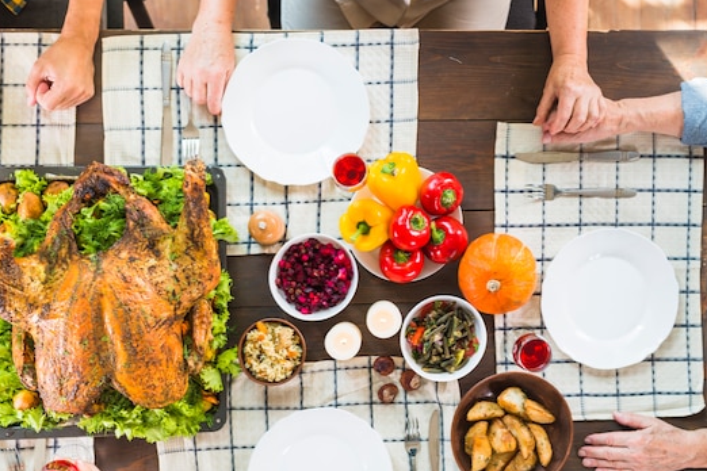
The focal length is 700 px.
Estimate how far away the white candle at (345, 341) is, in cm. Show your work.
Opposite edges: (342, 321), (342, 361)
Actual span across the line of sight: about 8.4 cm
Apparent span = 361 - 321 = 40 px
Depth = focal length * actual span / apparent span = 700 * 8.4 / 40 = 147.0 cm
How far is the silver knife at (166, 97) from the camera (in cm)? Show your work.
Opposite edges: (166, 43), (166, 165)
Actual span across the line of sight: about 26.6 cm
Apparent span = 165 - 43 = 122 px
Depth = focal length * actual span / apparent span = 700 * 26.6 / 122 = 152.6 cm
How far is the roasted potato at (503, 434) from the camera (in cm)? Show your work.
Opposite edges: (501, 418), (501, 453)
Actual span across the line of sight: about 7.2 cm
Apparent span = 453 - 418 = 35 px
Depth = focal length * actual span / apparent span = 700 * 7.2 / 35 = 144.0 cm
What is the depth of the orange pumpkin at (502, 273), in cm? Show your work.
Opposite edges: (497, 233), (497, 314)
Actual span across the line of sight: about 16.5 cm
Apparent span = 314 - 233 = 81 px
Depth = focal length * actual span / apparent span = 700 * 16.5 / 81 = 142.6 cm
